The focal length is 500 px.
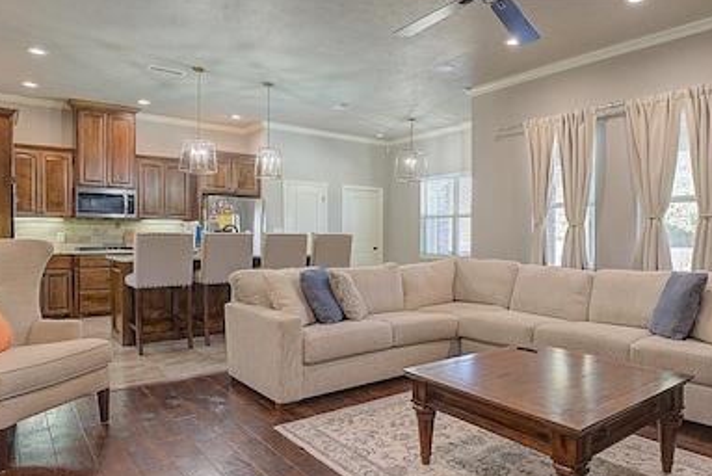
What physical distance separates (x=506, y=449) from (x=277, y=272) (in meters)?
2.17

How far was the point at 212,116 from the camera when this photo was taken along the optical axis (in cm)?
836

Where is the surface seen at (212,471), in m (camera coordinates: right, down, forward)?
(-0.69, 1.17, 2.65)

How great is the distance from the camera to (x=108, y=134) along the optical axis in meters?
7.81

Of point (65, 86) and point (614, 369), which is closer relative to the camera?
point (614, 369)

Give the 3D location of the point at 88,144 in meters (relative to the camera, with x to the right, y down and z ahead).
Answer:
(-3.61, -1.30, 7.67)

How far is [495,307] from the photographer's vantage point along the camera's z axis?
4647mm

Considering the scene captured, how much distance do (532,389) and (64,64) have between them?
20.0ft

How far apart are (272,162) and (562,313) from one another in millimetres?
3850

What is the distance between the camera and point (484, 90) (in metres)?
6.21

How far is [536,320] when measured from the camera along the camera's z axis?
12.9 ft

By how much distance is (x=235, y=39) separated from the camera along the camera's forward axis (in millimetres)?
5042

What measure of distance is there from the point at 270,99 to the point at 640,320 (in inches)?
217

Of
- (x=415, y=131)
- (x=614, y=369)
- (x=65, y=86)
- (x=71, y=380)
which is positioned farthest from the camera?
(x=415, y=131)

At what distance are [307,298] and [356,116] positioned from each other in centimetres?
468

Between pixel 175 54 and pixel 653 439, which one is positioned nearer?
pixel 653 439

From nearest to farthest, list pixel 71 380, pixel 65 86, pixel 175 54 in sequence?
1. pixel 71 380
2. pixel 175 54
3. pixel 65 86

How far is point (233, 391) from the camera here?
3.98 m

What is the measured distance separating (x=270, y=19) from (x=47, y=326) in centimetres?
291

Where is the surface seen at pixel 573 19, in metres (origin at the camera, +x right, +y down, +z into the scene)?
(1.90, -1.89, 4.11)

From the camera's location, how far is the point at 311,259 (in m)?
5.95

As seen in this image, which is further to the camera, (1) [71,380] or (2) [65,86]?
(2) [65,86]

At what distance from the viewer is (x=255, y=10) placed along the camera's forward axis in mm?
4341
